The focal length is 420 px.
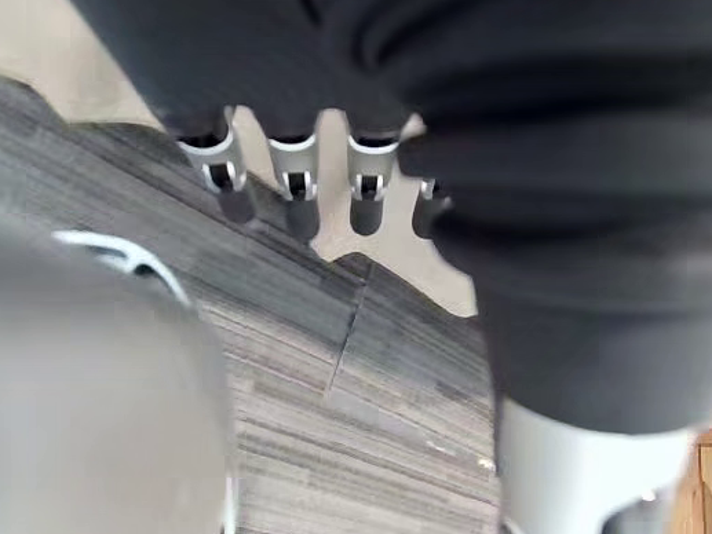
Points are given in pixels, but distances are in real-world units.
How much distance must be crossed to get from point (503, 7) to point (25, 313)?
3.86 inches

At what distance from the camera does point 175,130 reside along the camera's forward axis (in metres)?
0.112

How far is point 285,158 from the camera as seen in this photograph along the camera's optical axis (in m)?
0.146

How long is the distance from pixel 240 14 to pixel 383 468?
768mm

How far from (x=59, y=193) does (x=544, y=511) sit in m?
0.634

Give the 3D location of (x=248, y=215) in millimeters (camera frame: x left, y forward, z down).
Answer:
(47, 181, -22)

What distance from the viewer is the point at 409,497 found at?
0.733 meters

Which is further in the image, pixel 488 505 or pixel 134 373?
pixel 488 505

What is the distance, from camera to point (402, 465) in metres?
0.738

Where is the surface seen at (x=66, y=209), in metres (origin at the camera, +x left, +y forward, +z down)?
(0.371, 0.529, -0.072)

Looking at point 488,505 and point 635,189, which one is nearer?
point 635,189

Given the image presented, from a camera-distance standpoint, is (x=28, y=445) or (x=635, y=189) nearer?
(x=635, y=189)

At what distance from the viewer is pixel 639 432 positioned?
0.053 metres

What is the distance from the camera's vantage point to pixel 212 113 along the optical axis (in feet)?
0.323

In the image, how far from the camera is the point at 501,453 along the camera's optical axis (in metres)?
0.066

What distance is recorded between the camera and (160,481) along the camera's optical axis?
0.105 m

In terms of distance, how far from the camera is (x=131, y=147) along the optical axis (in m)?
0.592

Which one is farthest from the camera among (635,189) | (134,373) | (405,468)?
(405,468)

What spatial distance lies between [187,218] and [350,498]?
52.3cm

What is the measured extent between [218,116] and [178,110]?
1.2cm

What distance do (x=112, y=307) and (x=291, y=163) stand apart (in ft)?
0.246

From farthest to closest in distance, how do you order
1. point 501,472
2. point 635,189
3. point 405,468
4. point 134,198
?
point 405,468, point 134,198, point 501,472, point 635,189

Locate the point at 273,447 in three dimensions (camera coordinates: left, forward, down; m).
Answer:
(0.128, 0.622, 0.280)
